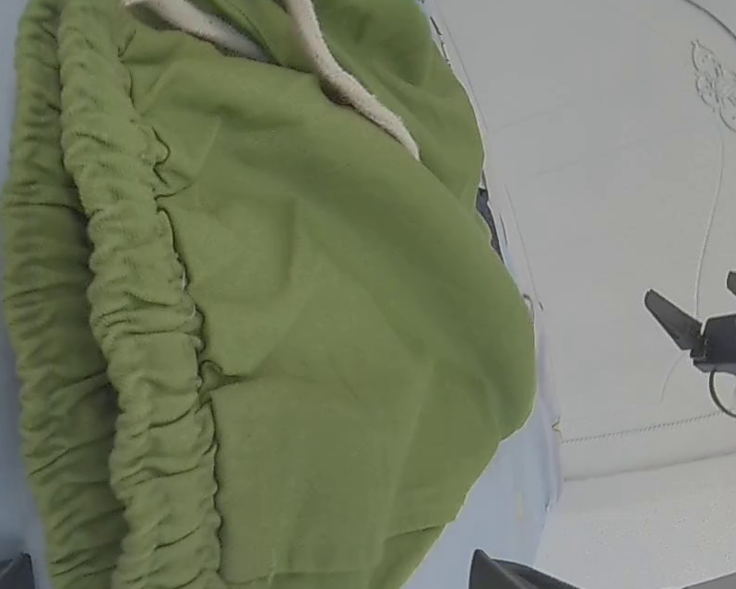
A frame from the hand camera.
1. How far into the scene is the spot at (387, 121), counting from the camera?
~16.0 cm
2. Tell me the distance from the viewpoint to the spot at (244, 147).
~12.0 cm
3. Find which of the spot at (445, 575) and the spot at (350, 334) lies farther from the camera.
the spot at (445, 575)
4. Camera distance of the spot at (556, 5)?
~103.9 cm
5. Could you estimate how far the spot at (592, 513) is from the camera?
~82.7 cm
